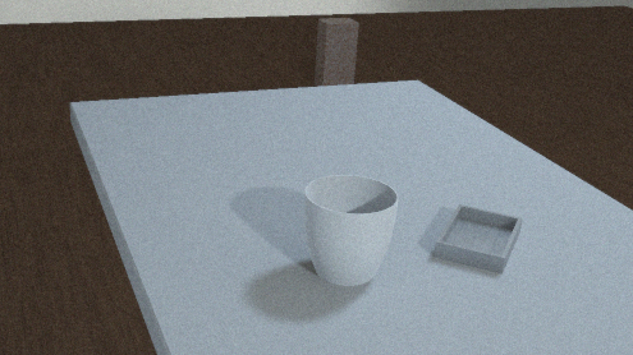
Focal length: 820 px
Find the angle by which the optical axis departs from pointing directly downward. approx. 66°
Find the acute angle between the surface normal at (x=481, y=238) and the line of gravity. approx. 0°
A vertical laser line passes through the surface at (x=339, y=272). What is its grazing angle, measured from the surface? approx. 18°
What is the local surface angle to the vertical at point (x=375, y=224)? approx. 2°
